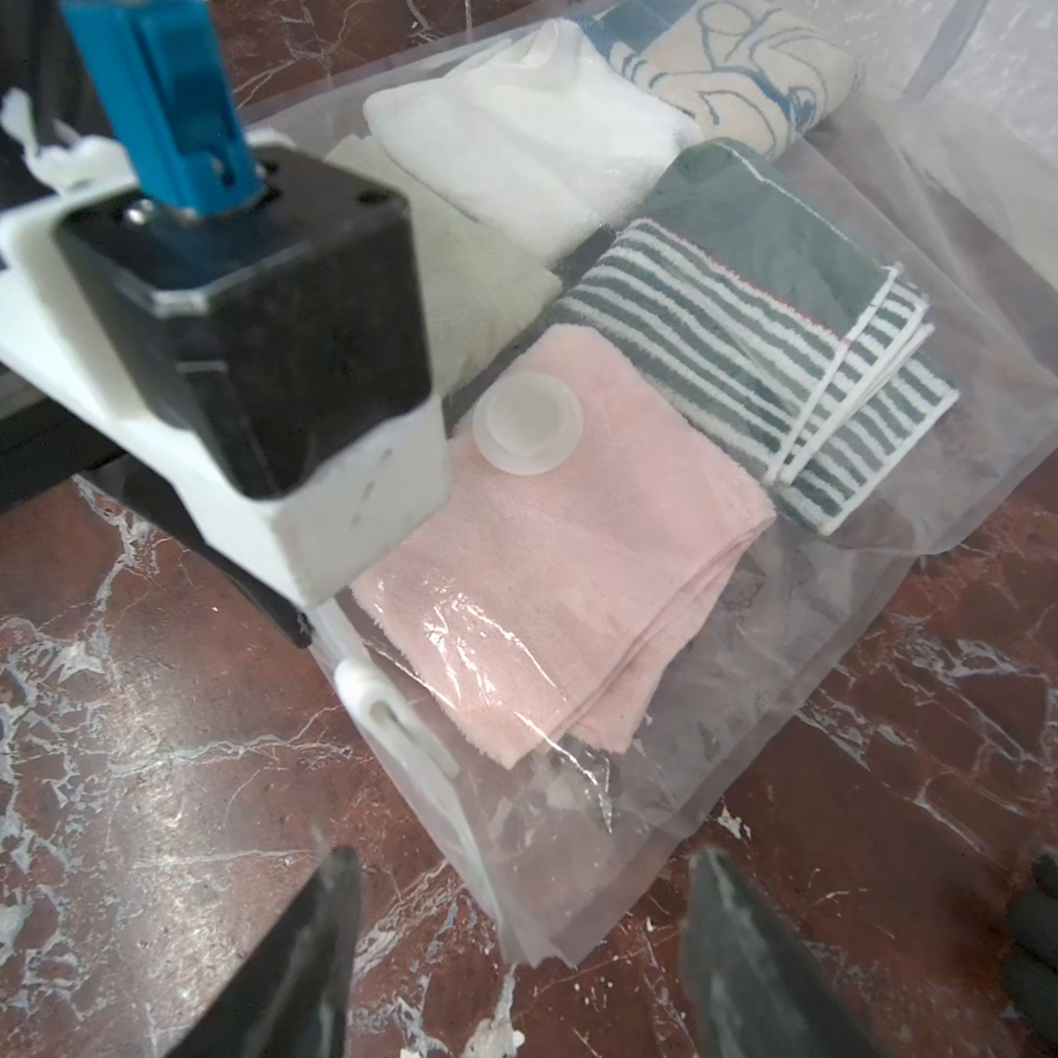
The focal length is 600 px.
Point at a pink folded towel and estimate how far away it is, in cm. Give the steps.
Position in the image: (574, 557)
Opposite edges: (454, 721), (664, 399)
Size in pixels = sqrt((664 - 454)^2 + (721 - 399)^2) = 384 px
Actual size ≈ 18.0 cm
Distance from the camera = focal length * actual size / size in pixels = 600 * 18.0 / 384 = 28.1 cm
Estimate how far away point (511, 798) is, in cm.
26.8
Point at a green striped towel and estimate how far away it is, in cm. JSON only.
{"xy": [777, 368], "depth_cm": 33.3}
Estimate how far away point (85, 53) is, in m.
0.061
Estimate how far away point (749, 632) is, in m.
0.304
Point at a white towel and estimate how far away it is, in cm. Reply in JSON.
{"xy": [521, 156], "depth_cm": 38.5}
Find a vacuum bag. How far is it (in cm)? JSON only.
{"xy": [824, 600], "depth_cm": 31.3}
